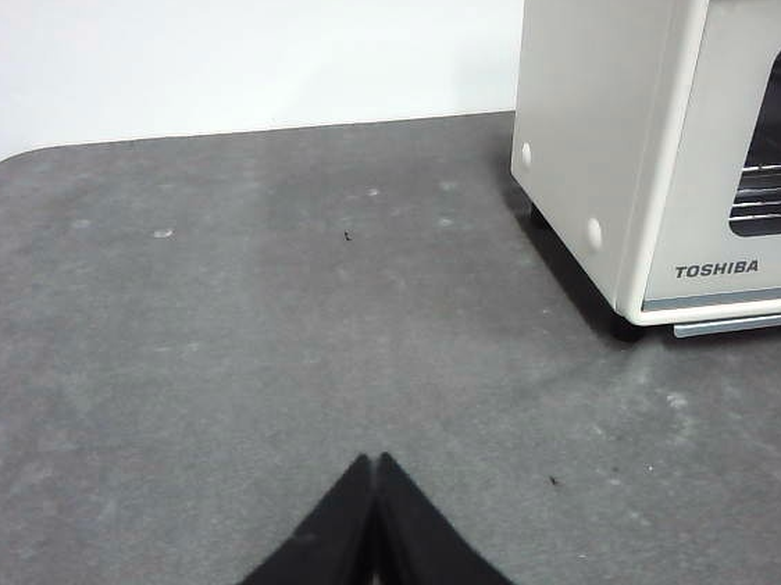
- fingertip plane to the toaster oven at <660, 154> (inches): 7
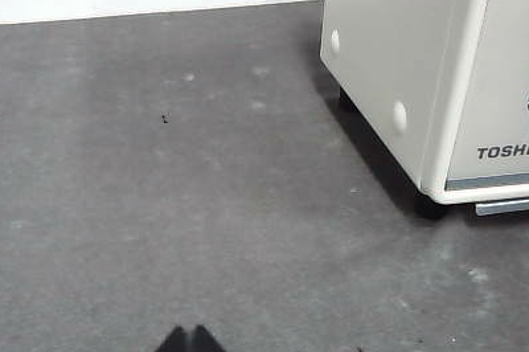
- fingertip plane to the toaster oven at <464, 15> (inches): 7
